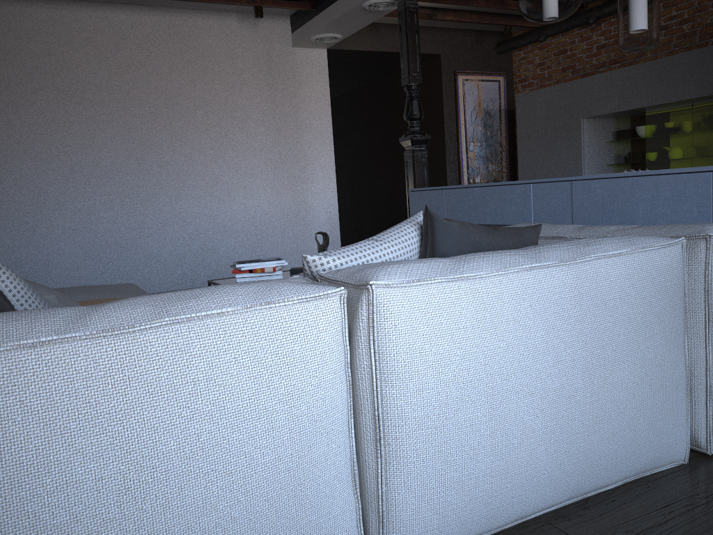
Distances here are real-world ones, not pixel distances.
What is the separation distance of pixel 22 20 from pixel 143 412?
5.61 meters

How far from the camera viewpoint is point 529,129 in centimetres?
680

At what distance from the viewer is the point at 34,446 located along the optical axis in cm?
97

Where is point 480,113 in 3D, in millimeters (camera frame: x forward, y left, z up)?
(7665, -1543, 1964)

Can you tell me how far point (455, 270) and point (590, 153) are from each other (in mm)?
5416

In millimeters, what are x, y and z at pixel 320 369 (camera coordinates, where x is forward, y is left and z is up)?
(1208, 70, -192)

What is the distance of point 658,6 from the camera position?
3065 mm

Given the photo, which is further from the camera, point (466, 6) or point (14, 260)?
point (466, 6)

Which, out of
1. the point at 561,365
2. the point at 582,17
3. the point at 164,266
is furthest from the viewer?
the point at 582,17

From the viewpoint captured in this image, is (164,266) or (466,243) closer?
(466,243)

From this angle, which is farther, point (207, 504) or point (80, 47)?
point (80, 47)

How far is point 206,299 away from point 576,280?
0.90 meters

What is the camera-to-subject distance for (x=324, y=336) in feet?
3.98

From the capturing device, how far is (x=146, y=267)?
6.04 meters

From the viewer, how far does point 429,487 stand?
133 centimetres

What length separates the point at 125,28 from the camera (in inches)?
228

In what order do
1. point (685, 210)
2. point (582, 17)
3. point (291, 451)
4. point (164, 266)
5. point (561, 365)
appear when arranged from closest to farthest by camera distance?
1. point (291, 451)
2. point (561, 365)
3. point (685, 210)
4. point (164, 266)
5. point (582, 17)

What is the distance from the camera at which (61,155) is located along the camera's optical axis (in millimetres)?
5623

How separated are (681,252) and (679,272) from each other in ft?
0.18

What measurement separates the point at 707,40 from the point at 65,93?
587 cm

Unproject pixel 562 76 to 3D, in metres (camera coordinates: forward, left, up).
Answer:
(7.20, -2.41, 2.27)

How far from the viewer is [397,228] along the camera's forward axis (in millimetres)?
1752

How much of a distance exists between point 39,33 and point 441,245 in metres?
5.25
